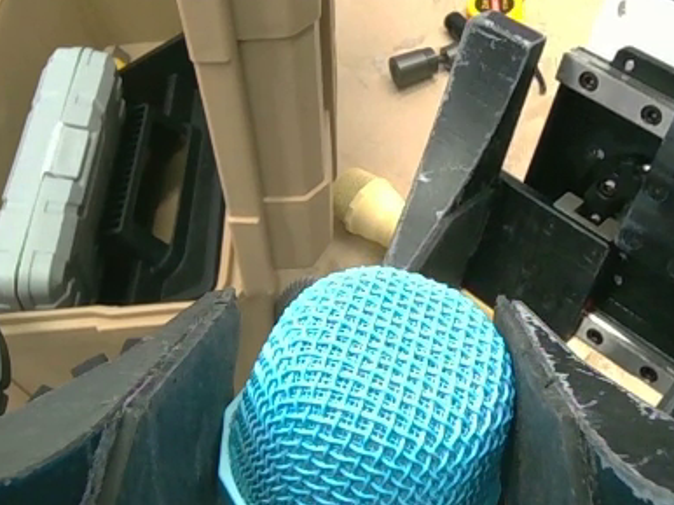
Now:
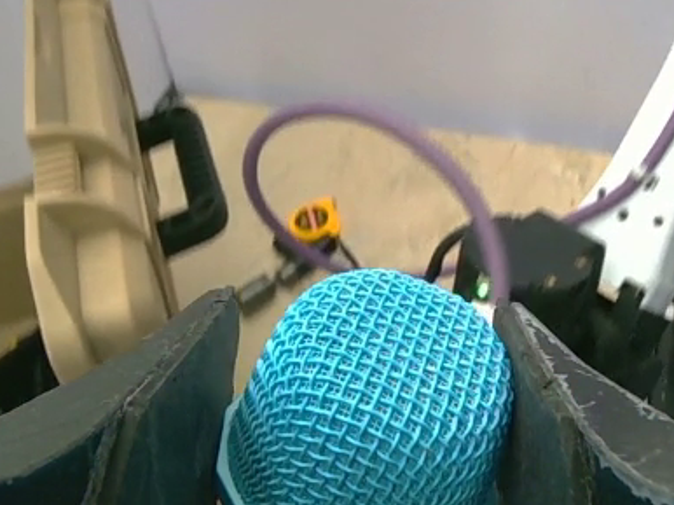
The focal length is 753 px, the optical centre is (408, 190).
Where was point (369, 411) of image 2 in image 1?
moved
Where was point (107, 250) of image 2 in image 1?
out of view
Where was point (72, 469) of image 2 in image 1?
on the gripper
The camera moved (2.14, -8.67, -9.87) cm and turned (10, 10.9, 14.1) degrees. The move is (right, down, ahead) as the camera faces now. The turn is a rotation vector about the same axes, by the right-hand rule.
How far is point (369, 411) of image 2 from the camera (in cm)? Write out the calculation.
Same point in image 1: it moved, so can't triangulate
Estimated depth ≈ 10.5 cm
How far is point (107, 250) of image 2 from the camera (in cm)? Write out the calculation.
Same point in image 1: out of view, so can't triangulate
Estimated depth ≈ 33.2 cm
